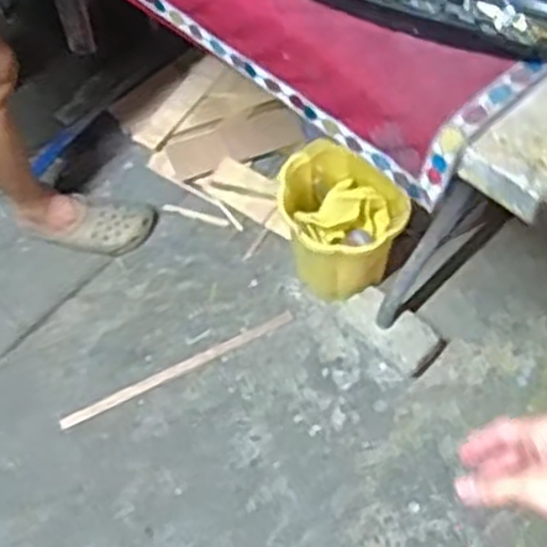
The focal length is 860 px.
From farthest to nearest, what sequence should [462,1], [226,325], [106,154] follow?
[106,154] > [226,325] > [462,1]

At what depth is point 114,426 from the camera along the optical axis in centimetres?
154.0

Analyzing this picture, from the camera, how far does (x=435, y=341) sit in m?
1.55

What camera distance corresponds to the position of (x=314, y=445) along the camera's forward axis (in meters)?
1.48

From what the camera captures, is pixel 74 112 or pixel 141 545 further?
pixel 74 112

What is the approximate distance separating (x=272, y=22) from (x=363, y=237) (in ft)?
2.14

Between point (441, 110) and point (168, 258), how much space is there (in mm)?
948

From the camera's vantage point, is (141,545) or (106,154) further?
(106,154)

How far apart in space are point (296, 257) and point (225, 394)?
0.949ft

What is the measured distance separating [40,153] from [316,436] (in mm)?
842

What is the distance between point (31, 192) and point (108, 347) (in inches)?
13.18

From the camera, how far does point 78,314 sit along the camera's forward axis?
168.0cm

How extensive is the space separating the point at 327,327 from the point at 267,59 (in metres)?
0.72

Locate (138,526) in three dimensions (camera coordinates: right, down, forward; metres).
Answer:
(-0.221, 0.417, 1.449)

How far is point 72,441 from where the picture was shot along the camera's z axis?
1523mm

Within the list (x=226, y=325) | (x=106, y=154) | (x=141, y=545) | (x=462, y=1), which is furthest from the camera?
(x=106, y=154)

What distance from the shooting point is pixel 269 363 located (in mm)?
1566

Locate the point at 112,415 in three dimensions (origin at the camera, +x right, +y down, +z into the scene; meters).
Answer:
(-0.284, 0.251, 1.550)

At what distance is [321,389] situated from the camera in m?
1.54

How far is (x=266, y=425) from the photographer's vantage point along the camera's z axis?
150.2 centimetres

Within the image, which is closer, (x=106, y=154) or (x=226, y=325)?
(x=226, y=325)

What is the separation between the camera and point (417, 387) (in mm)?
1514

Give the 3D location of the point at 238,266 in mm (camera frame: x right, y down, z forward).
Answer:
(-67, -15, 1678)
